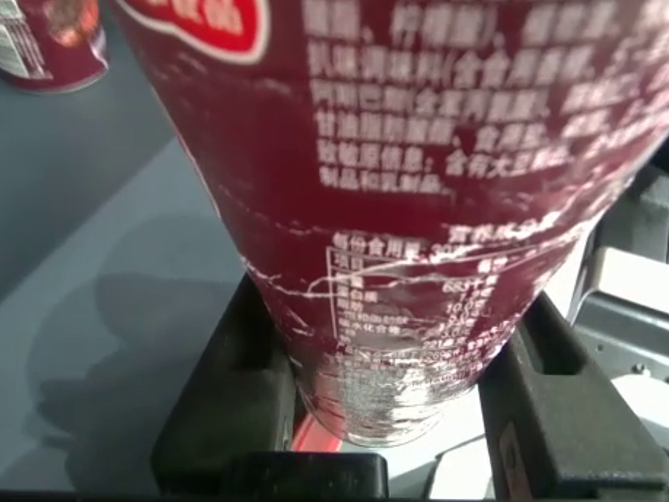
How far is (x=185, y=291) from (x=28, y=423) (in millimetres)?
81

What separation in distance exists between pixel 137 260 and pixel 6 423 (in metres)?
0.086

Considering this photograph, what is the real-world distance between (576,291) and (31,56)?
458mm

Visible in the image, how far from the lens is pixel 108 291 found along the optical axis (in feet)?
0.738

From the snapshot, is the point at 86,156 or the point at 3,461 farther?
the point at 86,156

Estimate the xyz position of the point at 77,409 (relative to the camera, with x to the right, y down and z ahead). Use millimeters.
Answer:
(-105, 65, 196)

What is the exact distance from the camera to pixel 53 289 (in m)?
0.222

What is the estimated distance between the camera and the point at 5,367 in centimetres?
20.0

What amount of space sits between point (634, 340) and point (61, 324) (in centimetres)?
42.9

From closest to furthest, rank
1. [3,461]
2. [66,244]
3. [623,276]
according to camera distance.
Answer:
1. [3,461]
2. [66,244]
3. [623,276]

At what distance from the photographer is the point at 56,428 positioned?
7.54 inches

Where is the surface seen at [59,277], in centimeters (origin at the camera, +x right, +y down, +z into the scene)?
(-12.9, 1.3, 22.5)

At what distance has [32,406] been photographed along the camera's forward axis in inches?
7.65

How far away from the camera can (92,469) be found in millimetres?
186

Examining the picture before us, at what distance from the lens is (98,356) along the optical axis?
0.684ft

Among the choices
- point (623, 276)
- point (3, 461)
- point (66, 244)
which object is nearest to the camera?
point (3, 461)

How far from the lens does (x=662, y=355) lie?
1.298 feet

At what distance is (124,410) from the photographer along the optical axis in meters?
0.198

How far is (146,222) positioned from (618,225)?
1.426ft

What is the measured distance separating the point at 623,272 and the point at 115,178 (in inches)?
16.33

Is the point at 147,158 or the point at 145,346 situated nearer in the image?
the point at 145,346

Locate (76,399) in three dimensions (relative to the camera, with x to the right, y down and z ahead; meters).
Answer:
(-0.107, 0.061, 0.198)
